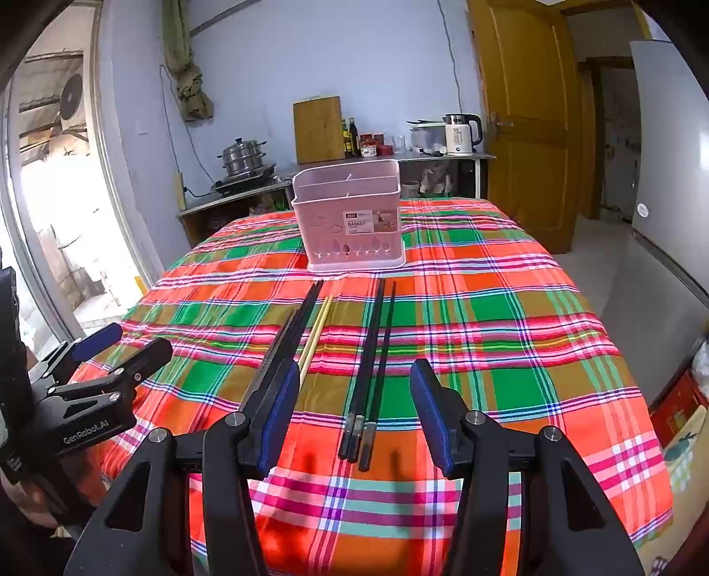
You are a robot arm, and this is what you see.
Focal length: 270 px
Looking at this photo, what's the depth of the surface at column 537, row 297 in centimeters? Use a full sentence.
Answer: In this image, the depth of the surface at column 537, row 297 is roughly 26.9 cm.
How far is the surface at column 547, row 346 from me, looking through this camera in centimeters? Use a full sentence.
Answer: The distance from the camera to the surface at column 547, row 346 is 21.8 cm.
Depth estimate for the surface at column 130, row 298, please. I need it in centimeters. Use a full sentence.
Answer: The distance between the lens and the surface at column 130, row 298 is 154.2 cm.
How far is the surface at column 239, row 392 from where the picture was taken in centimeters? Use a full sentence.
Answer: Seen from the camera, the surface at column 239, row 392 lies at a depth of 23.7 cm.
